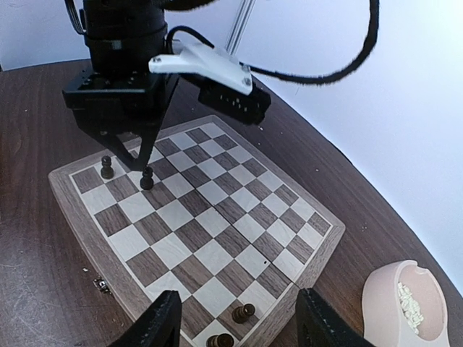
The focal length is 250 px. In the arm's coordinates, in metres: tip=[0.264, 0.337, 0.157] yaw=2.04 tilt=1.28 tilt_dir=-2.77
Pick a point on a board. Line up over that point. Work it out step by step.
Board: pixel (226, 231)
Spot straight below the gripper: (192, 341)
Offset right in the image ≈ 0.026 m
Offset up in the image ≈ 0.120 m
Image right, in the arm's axes = (cos(yaw), sin(yaw)) = (cos(2.04), sin(2.04)) = (-0.452, 0.892)
Image up, in the arm's axes = (-sin(yaw), cos(yaw)) = (-0.892, -0.452)
Move = offset right × image right + offset up × image up = 0.026 × (-0.452, 0.892) + 0.120 × (-0.892, -0.452) = (-0.119, -0.031) m
New position = tip + move = (0.264, 0.337) + (-0.119, -0.031) = (0.145, 0.306) m
Distance to move = √((-0.119)² + (-0.031)²) = 0.123 m
Already lined up (within 0.02 m)? 0.123 ≥ 0.02, so no
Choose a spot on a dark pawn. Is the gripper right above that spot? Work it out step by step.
Dark pawn: pixel (106, 171)
Spot straight below the gripper: (192, 341)
Offset right in the image ≈ -0.119 m
Offset up in the image ≈ 0.155 m
Image right, in the arm's axes = (cos(yaw), sin(yaw)) = (cos(2.04), sin(2.04)) = (-0.452, 0.892)
Image up, in the arm's axes = (-sin(yaw), cos(yaw)) = (-0.892, -0.452)
Move = offset right × image right + offset up × image up = -0.119 × (-0.452, 0.892) + 0.155 × (-0.892, -0.452) = (-0.084, -0.176) m
New position = tip + move = (0.264, 0.337) + (-0.084, -0.176) = (0.180, 0.161) m
Distance to move = √((-0.084)² + (-0.176)²) = 0.195 m
Lined up (within 0.02 m)? 0.195 ≥ 0.02, so no
